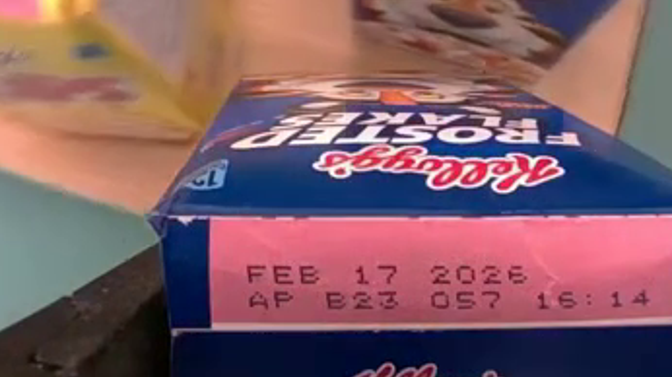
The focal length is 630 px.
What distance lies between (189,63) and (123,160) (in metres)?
0.062

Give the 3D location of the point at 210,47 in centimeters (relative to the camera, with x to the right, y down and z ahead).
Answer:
(-4.0, -4.5, 20.0)

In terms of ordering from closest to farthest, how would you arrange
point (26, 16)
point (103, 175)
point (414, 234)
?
point (414, 234) < point (26, 16) < point (103, 175)

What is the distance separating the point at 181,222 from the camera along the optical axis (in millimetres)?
66

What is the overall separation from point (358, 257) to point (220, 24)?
16.5 cm

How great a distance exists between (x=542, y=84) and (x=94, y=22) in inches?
6.65

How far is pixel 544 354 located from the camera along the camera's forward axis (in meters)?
0.071

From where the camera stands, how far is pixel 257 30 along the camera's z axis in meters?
0.228

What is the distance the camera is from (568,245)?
68 millimetres

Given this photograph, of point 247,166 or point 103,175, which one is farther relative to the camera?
point 103,175

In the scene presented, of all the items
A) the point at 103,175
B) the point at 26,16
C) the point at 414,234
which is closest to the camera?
the point at 414,234

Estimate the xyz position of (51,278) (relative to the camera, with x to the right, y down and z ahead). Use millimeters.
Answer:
(-118, 37, 267)

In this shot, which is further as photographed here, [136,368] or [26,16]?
[26,16]

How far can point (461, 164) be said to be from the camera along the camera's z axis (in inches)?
3.09

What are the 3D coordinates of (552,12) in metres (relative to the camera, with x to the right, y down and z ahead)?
(0.062, -0.050, 0.174)

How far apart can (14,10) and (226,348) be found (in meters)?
0.080

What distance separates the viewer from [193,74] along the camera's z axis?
182 millimetres

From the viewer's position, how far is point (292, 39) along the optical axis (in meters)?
0.228

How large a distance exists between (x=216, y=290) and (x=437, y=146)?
0.114ft

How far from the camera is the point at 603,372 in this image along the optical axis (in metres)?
0.072

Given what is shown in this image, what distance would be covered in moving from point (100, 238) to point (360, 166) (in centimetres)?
21.7

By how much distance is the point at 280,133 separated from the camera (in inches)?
3.54

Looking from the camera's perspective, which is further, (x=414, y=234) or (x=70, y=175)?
(x=70, y=175)
